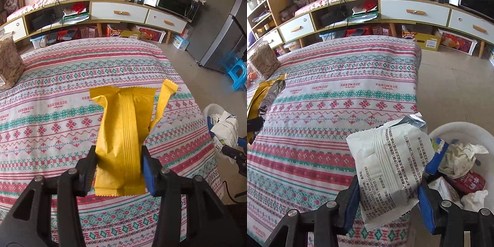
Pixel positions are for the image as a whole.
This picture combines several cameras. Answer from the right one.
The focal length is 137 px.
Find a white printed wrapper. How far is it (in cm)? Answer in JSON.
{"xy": [390, 171], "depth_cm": 10.4}
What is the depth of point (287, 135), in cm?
19.9
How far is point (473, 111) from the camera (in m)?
0.597
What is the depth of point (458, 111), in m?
0.593
